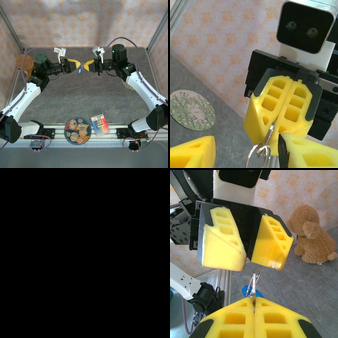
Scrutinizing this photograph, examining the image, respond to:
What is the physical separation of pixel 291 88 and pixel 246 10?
0.636m

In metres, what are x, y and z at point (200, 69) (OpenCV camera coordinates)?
(-0.258, -0.071, 0.832)

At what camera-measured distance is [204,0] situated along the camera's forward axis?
726 mm

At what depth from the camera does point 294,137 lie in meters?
0.085

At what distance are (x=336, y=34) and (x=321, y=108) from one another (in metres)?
0.075

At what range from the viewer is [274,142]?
119 mm

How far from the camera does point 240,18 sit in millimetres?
717

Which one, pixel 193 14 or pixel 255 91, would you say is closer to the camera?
pixel 255 91

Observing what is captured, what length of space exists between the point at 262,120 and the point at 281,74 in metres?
0.054

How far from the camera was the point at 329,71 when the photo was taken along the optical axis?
261 millimetres

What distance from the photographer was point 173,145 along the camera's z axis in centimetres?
46.3

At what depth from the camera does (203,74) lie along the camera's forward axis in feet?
2.745

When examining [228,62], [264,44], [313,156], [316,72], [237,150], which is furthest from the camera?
[228,62]

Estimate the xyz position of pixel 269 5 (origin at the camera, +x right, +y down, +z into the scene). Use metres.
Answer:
(0.061, -0.312, 0.678)

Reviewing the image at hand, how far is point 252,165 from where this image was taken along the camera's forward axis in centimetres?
60.4

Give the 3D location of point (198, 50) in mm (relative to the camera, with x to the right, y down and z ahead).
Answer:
(-263, -159, 804)

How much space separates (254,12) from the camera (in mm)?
698

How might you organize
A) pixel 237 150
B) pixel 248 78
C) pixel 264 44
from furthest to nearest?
pixel 264 44
pixel 237 150
pixel 248 78

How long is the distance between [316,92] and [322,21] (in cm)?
5.7

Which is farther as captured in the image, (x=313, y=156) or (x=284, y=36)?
(x=284, y=36)

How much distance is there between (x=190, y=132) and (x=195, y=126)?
29 mm

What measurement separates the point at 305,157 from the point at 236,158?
55.6 centimetres

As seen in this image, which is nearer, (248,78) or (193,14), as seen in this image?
(248,78)
